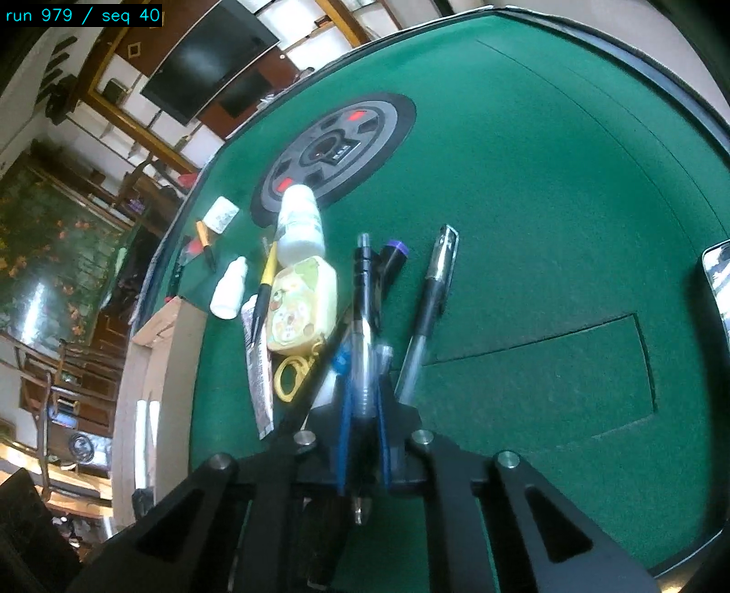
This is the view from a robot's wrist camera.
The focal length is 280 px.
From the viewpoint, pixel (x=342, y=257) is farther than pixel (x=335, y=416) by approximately 10.5 cm.
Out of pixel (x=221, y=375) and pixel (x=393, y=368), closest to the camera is pixel (x=393, y=368).
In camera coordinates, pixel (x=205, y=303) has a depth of 29.0 cm.
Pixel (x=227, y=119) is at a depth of 192.8 cm.
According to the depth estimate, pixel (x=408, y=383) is 13.2 cm from the camera.
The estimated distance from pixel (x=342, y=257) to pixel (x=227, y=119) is 270.0 cm.
